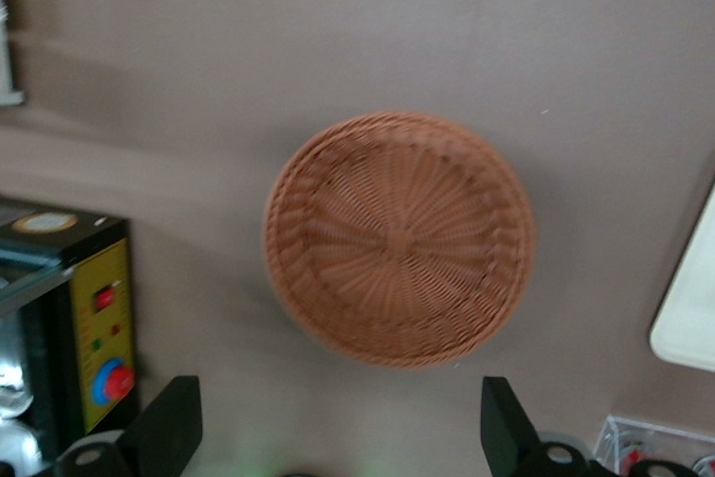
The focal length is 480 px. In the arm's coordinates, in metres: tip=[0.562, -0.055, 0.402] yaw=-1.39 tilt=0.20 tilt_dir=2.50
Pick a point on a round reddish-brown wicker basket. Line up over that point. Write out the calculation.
Round reddish-brown wicker basket: pixel (400, 238)
Where the gripper would land: (418, 175)
Error right in the image ~ -0.020 m
Error up in the image ~ -0.075 m
Image right, in the arm's axes = (cos(yaw), sin(yaw)) = (cos(-1.39), sin(-1.39)) = (0.180, -0.984)
Image up, in the arm's axes = (-sin(yaw), cos(yaw)) = (0.984, 0.180)
Move = error right * image right + error up * image up = -0.020 * (0.180, -0.984) + (-0.075) * (0.984, 0.180) = (-0.077, 0.006) m
Goal = tip + move = (0.562, -0.055) + (-0.077, 0.006) = (0.485, -0.049) m
Length of the move = sqrt((-0.077)**2 + 0.006**2) = 0.077 m
Lined up before the move (within 0.02 m)? 0.077 >= 0.02, so no
